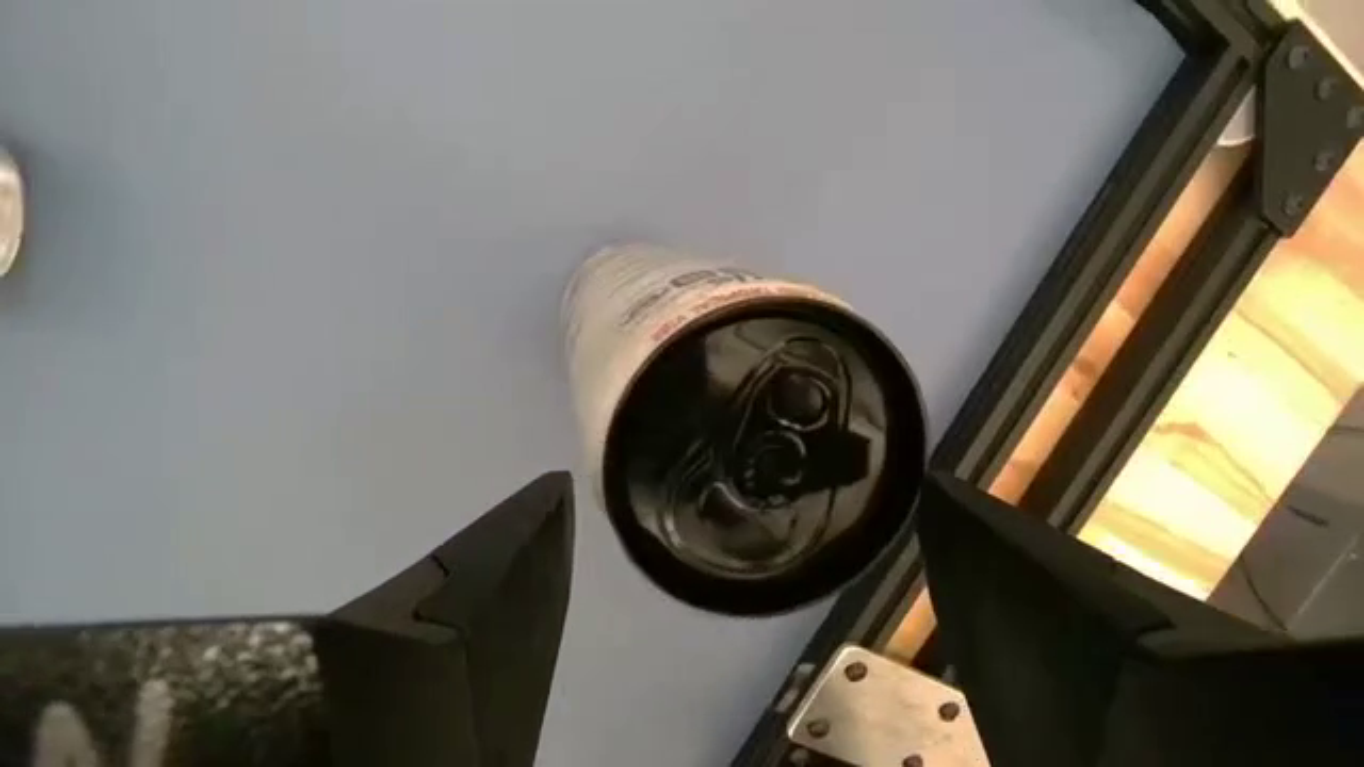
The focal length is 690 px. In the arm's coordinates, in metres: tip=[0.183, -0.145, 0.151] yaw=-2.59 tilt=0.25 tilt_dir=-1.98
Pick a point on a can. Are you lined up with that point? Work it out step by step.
Can: at (751, 403)
Spot straight below the gripper: (646, 360)
Error right in the picture ≈ -0.002 m
Error up in the picture ≈ 0.016 m (as if seen from straight overhead; perspective puts the point's pixel below the landing spot)
Picture right, in the arm's axes = (cos(yaw), sin(yaw)) = (cos(-2.59), sin(-2.59)) = (-0.852, -0.524)
Picture up, in the arm's axes = (-sin(yaw), cos(yaw)) = (0.524, -0.852)
Move = error right * picture right + error up * picture up = -0.002 * (-0.852, -0.524) + 0.016 * (0.524, -0.852) = (0.010, -0.013) m
New position = tip + move = (0.183, -0.145) + (0.010, -0.013) = (0.193, -0.158) m
Length of the move = sqrt(0.010^2 + (-0.013)^2) = 0.016 m
Lined up (within 0.02 m)? 0.016 < 0.02, so yes
